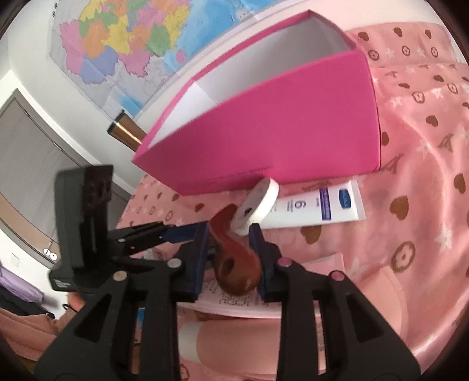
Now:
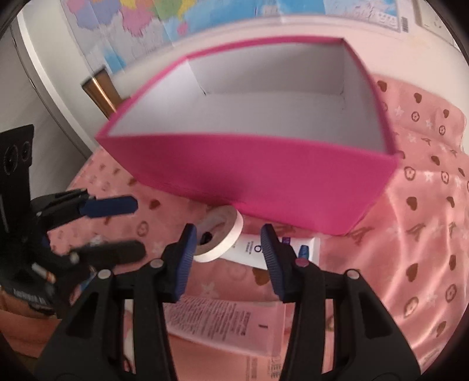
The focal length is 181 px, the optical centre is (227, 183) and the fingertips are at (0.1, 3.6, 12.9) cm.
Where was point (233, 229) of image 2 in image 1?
[269, 192]
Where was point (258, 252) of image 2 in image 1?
[299, 208]
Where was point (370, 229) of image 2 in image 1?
[401, 156]
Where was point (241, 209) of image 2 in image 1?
[274, 178]
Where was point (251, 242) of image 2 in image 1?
[290, 201]
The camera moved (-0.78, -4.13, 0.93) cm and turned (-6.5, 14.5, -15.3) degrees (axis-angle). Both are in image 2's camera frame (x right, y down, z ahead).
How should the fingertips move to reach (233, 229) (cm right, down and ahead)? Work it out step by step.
Same point in image 1: (269, 192)
Lens distortion: small
Without the rotation = (269, 192) rotated by (6.5, -14.5, 15.3) degrees = (222, 176)
Shift in y = 176 - 229 = -53 px
Pixels from centre = 176 - 183 = -7 px
Depth = (focal length * move down - pixels from centre * move ahead) / shift = (181 * (-4.13) - (-7) * 0.93) / (-53) = (-747.53 - (-6.51)) / (-53) = -741.02 / (-53) = 14.0 cm
Right of the camera = (x - centre x) * depth / focal length = (233 - 227) * 14.0 / 181 = 0.5 cm
Down from the camera = (y - centre y) * depth / focal length = (229 - 183) * 14.0 / 181 = 3.6 cm
Offset = (right, down, depth) - fingertips = (0.5, 3.6, 14.0) - (0.1, 3.6, 12.9) = (0.4, 0.0, 1.1) cm
Would closing now pinch that exact spot? maybe
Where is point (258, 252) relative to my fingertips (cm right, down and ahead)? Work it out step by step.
Same point in image 1: (299, 208)
Lens distortion: small
Without the rotation = (299, 208) rotated by (6.5, -14.5, 15.3) degrees = (244, 198)
Shift in y = 198 - 252 = -54 px
Pixels from centre = 198 - 183 = 15 px
Depth = (focal length * move down - pixels from centre * move ahead) / shift = (181 * (-4.13) - 15 * 0.93) / (-54) = (-747.53 - 13.95) / (-54) = -761.48 / (-54) = 14.1 cm
Right of the camera ≈ 2.6 cm
Down from the camera ≈ 5.7 cm
Offset = (right, down, depth) - fingertips = (2.6, 5.7, 14.1) - (0.1, 3.6, 12.9) = (2.5, 2.1, 1.2) cm
Would closing now pinch that exact spot? no
